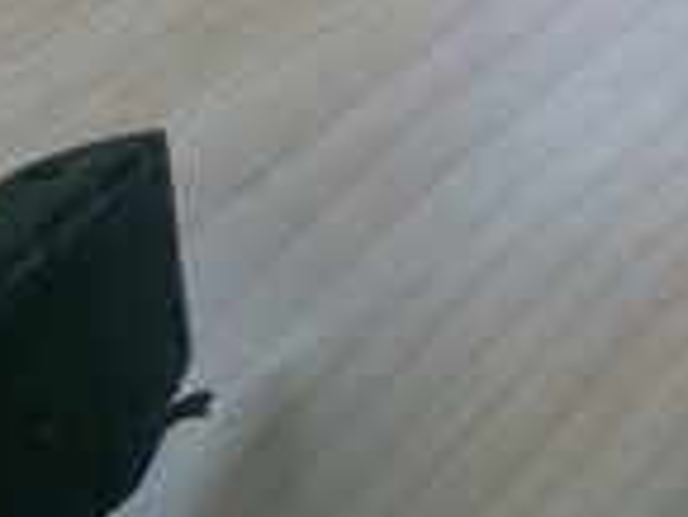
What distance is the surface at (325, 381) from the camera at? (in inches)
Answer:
4.7
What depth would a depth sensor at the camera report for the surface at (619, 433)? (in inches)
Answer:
4.5
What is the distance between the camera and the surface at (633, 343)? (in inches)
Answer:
4.6
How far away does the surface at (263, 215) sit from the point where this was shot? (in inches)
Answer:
5.0
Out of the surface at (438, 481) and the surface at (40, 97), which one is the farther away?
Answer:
surface at (40, 97)
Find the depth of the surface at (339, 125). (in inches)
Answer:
5.2
